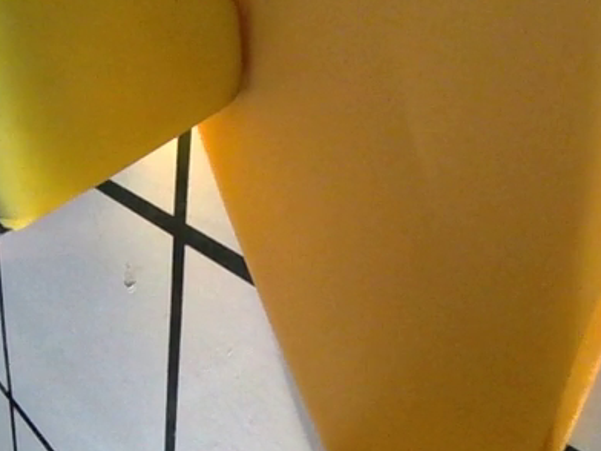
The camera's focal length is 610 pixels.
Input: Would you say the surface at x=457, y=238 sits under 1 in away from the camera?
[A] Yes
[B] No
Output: B
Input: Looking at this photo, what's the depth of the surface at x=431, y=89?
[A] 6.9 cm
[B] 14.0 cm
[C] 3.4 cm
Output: A
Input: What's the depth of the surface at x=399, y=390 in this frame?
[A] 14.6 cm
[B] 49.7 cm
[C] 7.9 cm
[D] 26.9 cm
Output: C
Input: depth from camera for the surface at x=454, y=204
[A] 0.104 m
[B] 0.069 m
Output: B
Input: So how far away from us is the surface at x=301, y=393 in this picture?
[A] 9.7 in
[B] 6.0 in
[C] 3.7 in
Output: C
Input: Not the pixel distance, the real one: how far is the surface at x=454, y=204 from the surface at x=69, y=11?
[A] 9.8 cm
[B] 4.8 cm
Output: B
